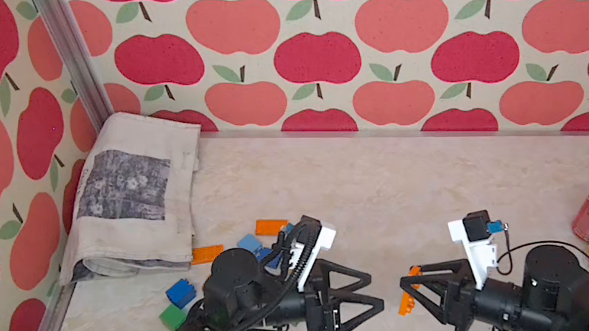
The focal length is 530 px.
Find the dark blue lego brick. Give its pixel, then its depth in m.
(179, 294), 0.952 m
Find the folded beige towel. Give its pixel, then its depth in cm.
(132, 212), 102.1 cm
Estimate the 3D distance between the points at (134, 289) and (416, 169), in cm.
63.6
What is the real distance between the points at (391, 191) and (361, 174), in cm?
8.1
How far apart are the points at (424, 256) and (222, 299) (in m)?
0.523
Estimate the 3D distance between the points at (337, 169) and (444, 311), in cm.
56.5
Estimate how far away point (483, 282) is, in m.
0.661
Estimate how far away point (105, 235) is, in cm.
99.0
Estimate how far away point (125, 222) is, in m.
1.014
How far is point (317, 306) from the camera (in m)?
0.658
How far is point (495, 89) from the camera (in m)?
1.189
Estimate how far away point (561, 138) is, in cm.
125.9
